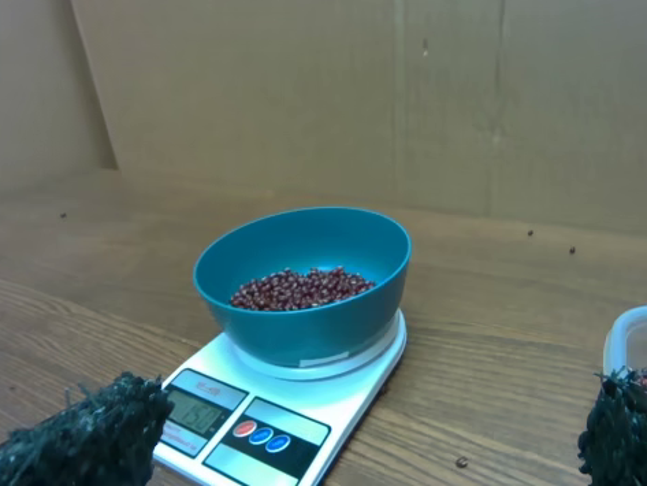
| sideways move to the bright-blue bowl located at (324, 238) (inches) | left: 2.2 |
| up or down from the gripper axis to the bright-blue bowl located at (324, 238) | down |
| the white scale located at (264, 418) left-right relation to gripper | left |
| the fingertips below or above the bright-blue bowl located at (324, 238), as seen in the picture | below |
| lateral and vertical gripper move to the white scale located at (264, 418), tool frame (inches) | left: 3.2 and down: 6.7 |
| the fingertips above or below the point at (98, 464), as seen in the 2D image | above |
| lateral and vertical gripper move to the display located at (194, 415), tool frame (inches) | left: 5.3 and down: 7.0 |
